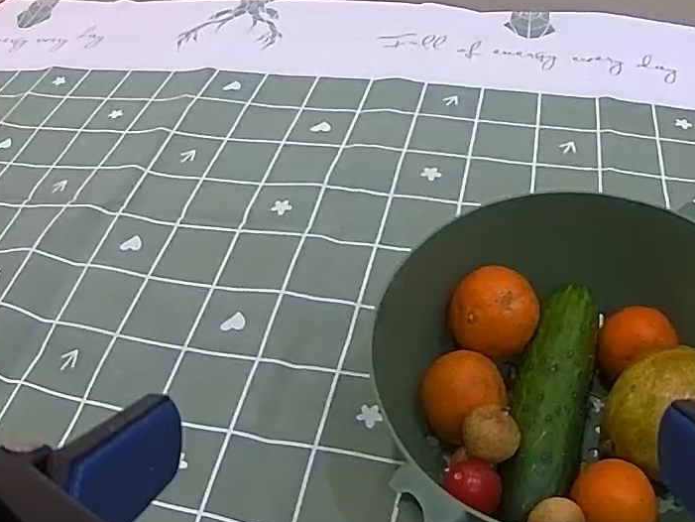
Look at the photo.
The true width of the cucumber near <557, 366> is 1.4 inches.
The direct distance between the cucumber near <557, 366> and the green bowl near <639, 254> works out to 3.1 inches.
